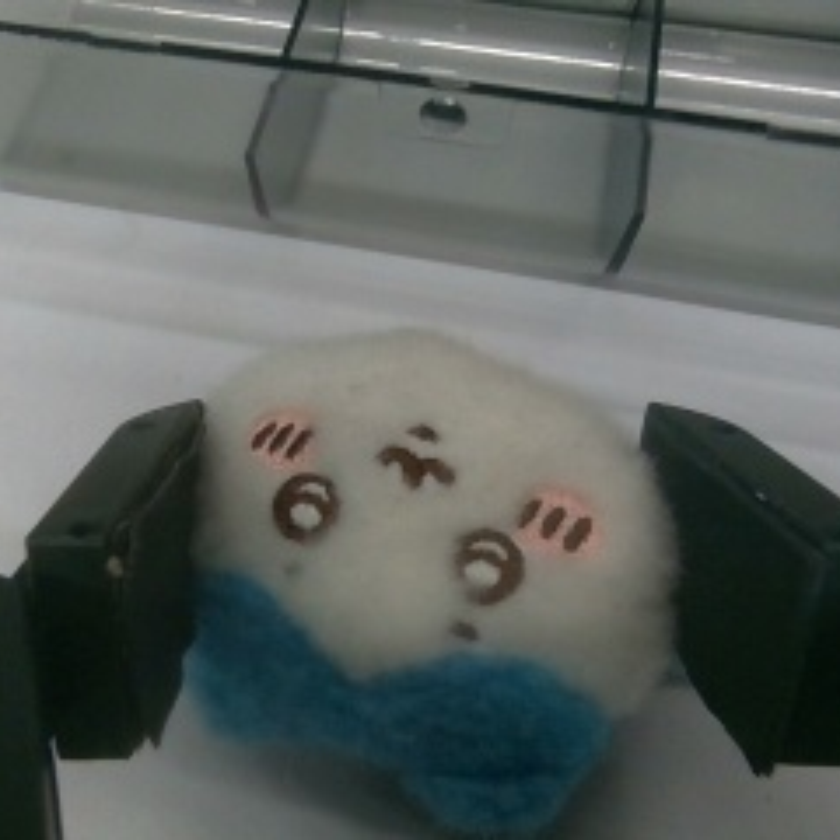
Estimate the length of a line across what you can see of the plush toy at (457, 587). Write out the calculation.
Physical span ≈ 5.2 cm
Opposite edges: (205, 478), (660, 676)
Span in pixels = √((660 − 205)² + (676 − 478)²) = 496 px
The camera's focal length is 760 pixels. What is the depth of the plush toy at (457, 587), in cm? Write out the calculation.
Depth = focal length × physical span / span in pixels = 760 × 5.2 / 496 = 8.0 cm
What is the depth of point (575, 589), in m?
0.073
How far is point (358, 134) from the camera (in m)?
0.107
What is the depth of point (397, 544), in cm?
7.4
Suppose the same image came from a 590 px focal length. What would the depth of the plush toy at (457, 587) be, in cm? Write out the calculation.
Depth = focal length × physical span / span in pixels = 590 × 5.2 / 496 = 6.2 cm
